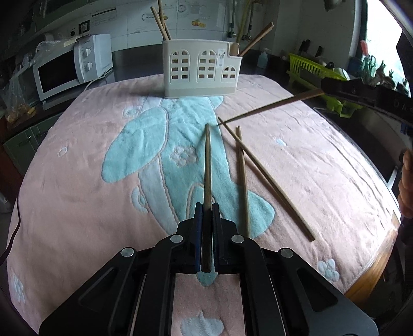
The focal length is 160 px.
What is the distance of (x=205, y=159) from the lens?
7.84 inches

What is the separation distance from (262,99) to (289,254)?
16.68 inches

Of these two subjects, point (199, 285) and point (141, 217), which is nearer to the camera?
point (199, 285)

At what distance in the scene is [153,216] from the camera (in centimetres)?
15.5

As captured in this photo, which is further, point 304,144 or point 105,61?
point 105,61

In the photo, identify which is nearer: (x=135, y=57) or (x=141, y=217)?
(x=141, y=217)

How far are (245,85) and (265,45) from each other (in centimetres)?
84.2

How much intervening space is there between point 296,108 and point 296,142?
0.19m

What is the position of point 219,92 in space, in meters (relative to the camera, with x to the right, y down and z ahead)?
(0.028, -0.191, 0.376)

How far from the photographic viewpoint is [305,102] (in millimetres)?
521

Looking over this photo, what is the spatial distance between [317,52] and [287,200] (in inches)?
46.14

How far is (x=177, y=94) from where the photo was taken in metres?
0.35

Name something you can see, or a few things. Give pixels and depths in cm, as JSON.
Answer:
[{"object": "wooden chopstick", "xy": [207, 165], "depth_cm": 18.5}, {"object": "towel", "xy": [323, 160], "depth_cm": 24.4}]

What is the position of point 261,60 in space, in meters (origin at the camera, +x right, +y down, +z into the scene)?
(0.376, -0.754, 0.905)

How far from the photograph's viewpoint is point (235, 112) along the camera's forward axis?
1.052 feet

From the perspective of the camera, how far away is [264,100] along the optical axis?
39.7 centimetres

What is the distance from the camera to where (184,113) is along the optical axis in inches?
11.82

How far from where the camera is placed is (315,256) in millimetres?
129
